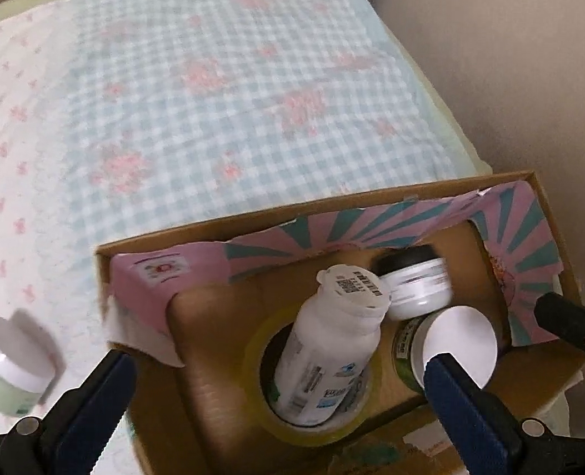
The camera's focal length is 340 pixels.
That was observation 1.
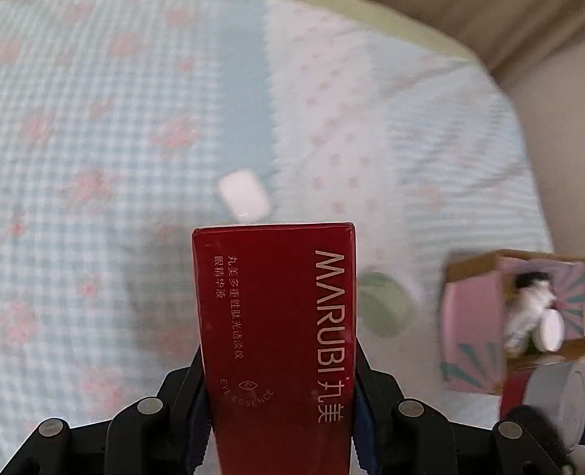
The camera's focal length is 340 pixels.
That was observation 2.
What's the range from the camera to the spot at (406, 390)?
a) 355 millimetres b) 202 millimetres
a

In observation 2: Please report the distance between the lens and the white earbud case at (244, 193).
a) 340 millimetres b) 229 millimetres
a

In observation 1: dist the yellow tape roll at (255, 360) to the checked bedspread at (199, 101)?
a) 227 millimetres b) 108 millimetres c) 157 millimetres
a

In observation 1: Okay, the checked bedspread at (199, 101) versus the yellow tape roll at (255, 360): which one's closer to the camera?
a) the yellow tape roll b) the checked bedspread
a

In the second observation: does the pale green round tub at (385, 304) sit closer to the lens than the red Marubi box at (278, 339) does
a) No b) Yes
a

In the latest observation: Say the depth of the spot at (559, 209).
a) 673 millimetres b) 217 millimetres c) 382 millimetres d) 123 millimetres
a

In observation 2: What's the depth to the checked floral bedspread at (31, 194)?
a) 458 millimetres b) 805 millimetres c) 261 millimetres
c

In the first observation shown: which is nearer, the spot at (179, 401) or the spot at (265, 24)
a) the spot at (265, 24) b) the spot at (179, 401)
b

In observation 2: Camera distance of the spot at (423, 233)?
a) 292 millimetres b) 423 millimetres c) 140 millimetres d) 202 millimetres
b

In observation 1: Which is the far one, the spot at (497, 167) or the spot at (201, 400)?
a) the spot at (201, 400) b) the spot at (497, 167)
b

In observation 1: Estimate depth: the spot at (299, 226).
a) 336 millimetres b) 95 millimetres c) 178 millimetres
c

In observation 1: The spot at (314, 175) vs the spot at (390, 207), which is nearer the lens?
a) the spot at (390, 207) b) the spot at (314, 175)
a

